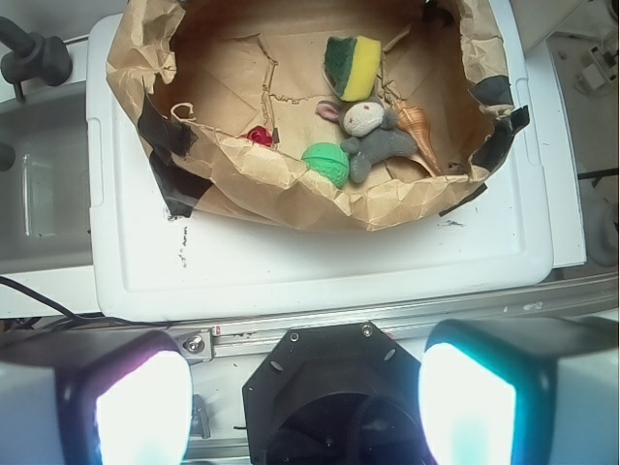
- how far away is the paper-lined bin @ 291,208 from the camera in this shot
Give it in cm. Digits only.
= 18.4
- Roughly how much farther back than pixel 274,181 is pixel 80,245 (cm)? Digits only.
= 13.4
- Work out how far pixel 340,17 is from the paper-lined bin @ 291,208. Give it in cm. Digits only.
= 22.1
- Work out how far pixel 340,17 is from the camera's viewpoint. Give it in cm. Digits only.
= 28.9
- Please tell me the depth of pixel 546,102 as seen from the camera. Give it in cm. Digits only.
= 29.2
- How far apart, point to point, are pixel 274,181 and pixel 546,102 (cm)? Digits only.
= 30.6
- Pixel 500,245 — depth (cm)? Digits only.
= 28.7
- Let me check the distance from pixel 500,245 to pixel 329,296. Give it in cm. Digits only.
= 16.5
